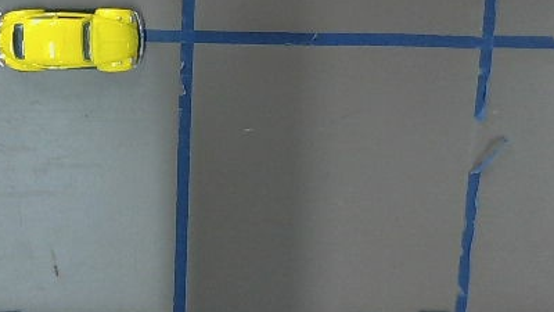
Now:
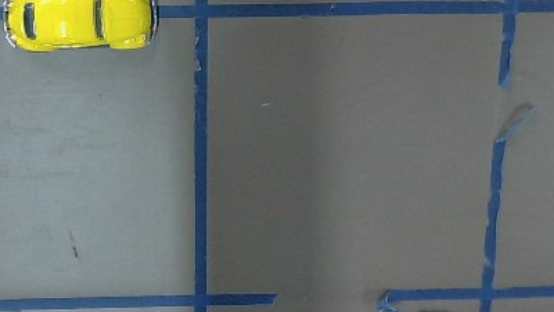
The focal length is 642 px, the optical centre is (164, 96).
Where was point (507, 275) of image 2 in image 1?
[479, 305]
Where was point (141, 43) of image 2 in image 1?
[128, 66]
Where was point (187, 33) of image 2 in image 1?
[173, 58]
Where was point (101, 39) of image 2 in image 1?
[88, 61]
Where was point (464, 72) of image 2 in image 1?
[442, 104]
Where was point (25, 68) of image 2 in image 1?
[13, 87]
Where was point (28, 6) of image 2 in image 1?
[17, 26]
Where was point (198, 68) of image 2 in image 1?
[183, 92]
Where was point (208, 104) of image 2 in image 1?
[191, 128]
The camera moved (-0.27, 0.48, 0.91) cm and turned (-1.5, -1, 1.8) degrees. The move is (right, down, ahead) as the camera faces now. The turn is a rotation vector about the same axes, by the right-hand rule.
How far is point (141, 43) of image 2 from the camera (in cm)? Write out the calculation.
Same point in image 1: (128, 66)
Lens distortion: small
With the camera's turn undone = (128, 66) rotated by (1.5, 1, -1.8) degrees = (138, 50)
Shift in y = 50 − 43 = 7 px, too small to triangulate
Depth ≈ 47.8 cm
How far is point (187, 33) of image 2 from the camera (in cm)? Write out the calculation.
Same point in image 1: (173, 58)
Lens distortion: small
With the camera's turn undone = (173, 58) rotated by (1.5, 1, -1.8) degrees = (183, 41)
Shift in y = 41 − 33 = 8 px, too small to triangulate
Depth ≈ 50.0 cm
